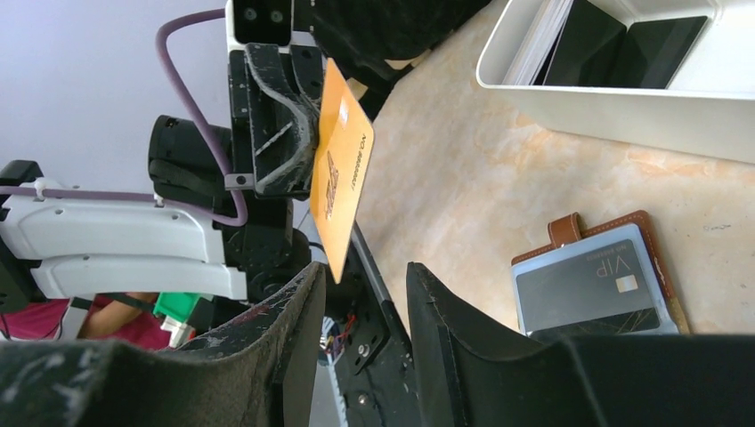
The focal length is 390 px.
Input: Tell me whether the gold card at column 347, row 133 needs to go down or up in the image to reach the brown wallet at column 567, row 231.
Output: down
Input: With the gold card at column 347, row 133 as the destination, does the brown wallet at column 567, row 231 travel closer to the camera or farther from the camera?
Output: closer
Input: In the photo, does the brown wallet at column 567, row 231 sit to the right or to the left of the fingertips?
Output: right
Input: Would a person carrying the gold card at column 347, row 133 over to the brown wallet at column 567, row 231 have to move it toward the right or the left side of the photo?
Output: right
